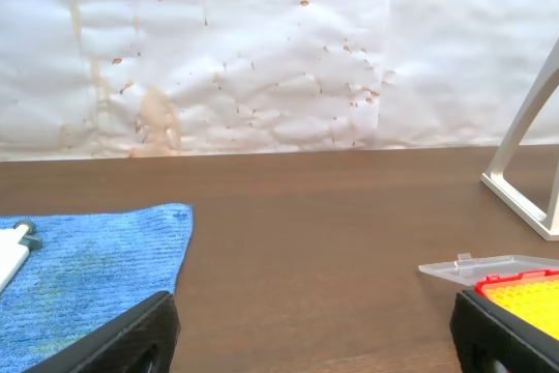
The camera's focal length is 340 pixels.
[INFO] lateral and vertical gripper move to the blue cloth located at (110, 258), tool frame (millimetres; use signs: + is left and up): (222, -151)
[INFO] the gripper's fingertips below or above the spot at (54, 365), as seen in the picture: above
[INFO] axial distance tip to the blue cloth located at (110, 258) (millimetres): 199
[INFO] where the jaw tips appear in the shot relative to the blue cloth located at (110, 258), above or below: below
